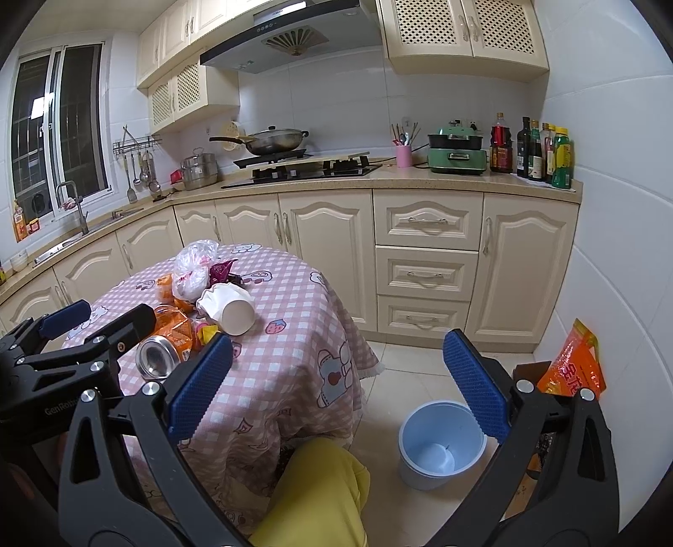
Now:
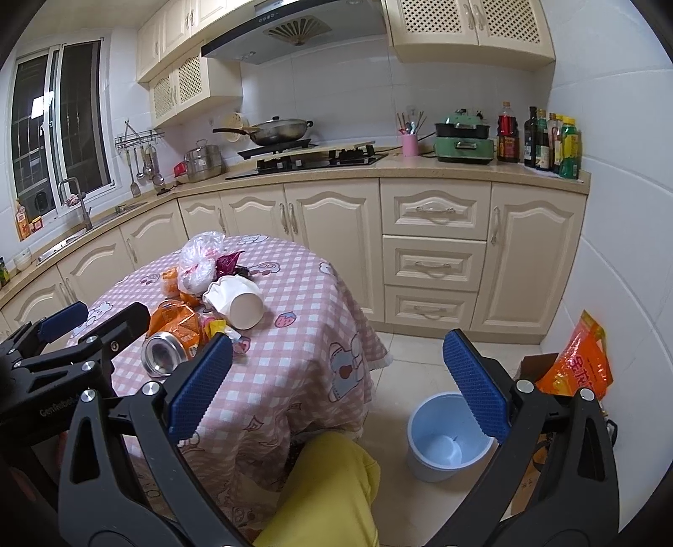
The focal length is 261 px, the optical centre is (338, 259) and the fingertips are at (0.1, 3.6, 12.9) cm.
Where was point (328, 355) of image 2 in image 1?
[317, 361]
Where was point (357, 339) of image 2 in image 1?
[346, 347]
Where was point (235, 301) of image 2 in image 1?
[227, 307]
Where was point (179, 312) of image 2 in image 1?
[173, 318]
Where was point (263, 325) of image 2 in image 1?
[254, 331]
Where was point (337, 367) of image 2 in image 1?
[325, 374]
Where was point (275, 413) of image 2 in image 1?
[264, 417]
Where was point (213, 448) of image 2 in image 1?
[203, 449]
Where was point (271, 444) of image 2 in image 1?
[261, 448]
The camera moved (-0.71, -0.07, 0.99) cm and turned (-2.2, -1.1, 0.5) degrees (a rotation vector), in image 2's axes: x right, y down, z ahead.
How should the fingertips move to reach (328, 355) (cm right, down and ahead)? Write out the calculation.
Same point in image 1: (317, 361)
Lens distortion: small
With the camera's turn undone = (317, 361) rotated by (2.2, 1.1, -0.5) degrees = (323, 350)
Parallax in x = 323 - 328 = -5 px, too small to triangulate
Depth ≈ 30.3 cm
Right of the camera ≈ -1.2 cm
Down from the camera ≈ 11.7 cm
Offset = (right, down, depth) - fingertips = (-1.2, 11.7, 30.3) - (0.1, 3.6, 12.9) = (-1.3, 8.1, 17.4) cm
Between the fingers? no
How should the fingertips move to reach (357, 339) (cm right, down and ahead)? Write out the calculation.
Same point in image 1: (346, 347)
Lens distortion: small
With the camera's turn undone = (346, 347) rotated by (2.2, 1.1, -0.5) degrees = (352, 336)
Parallax in x = 352 - 357 = -5 px, too small to triangulate
Depth ≈ 36.4 cm
Right of the camera ≈ 2.8 cm
Down from the camera ≈ 11.6 cm
Offset = (right, down, depth) - fingertips = (2.8, 11.6, 36.4) - (0.1, 3.6, 12.9) = (2.7, 8.0, 23.5) cm
Between the fingers? no
